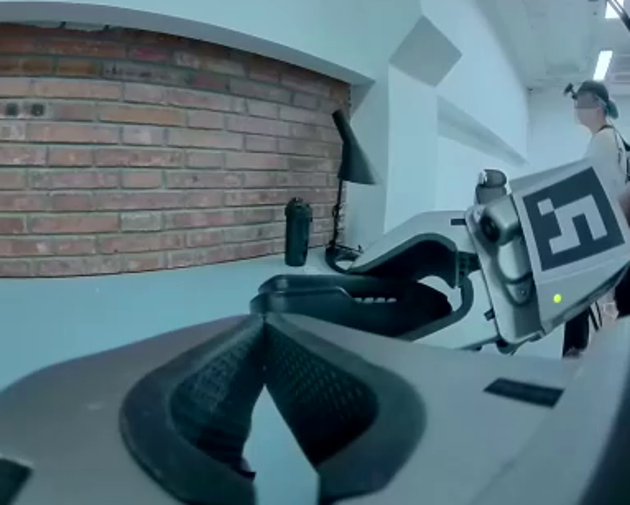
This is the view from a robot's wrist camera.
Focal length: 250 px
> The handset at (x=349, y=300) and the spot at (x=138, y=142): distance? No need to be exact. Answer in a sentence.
A string stretched from the handset at (x=349, y=300) to the spot at (x=138, y=142) would measure 62 centimeters.
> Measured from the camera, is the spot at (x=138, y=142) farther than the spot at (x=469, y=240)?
yes
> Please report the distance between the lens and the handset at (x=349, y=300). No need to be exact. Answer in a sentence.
Seen from the camera, the handset at (x=349, y=300) lies at a depth of 18 centimeters.
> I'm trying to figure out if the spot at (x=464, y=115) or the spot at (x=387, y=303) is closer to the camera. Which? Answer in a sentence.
In the comparison between the spot at (x=464, y=115) and the spot at (x=387, y=303), the closer to the camera is the spot at (x=387, y=303).
